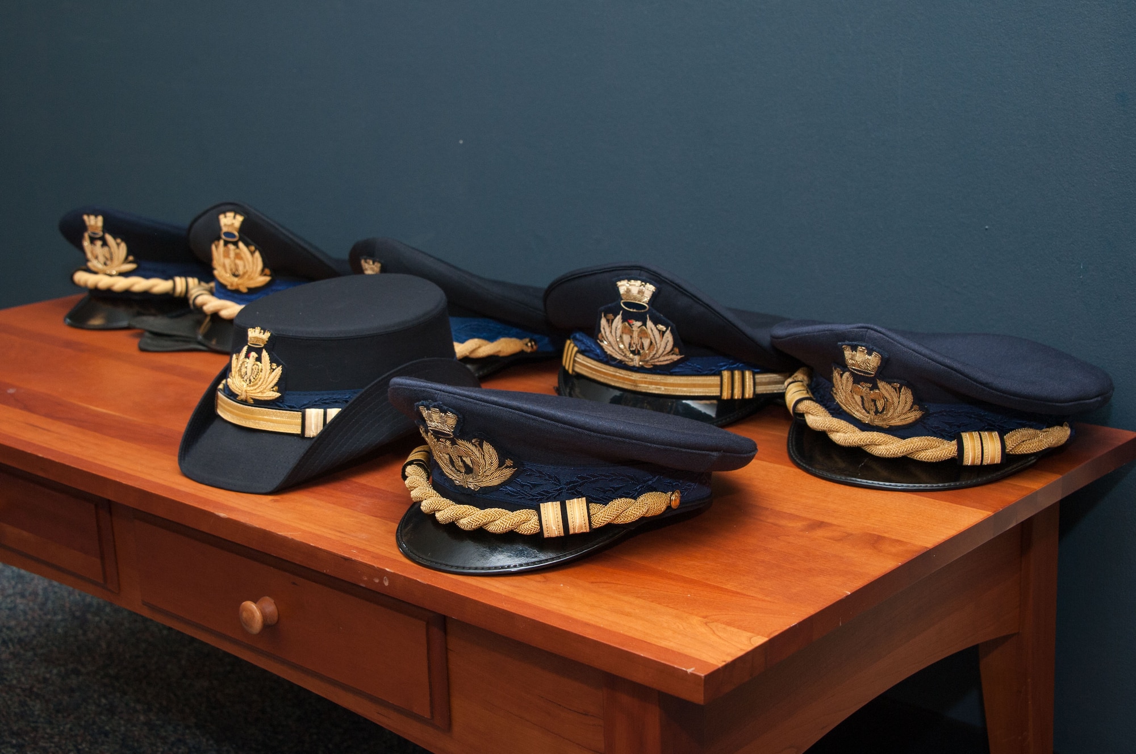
### Next: overall length of the military officer cap near <546, 476>. (Unit: metres) Leave out the unit.
0.24

### how far between the gold stripe on visor near <677, 381> and the military officer cap near <546, 476>
(Unit: metres) Leave out the unit.
0.26

### I'd like to know the distance between the gold braided chin cord near <901, 444> and the table drawer near <303, 618>. (Unit: metres) Leave out the unit.
0.48

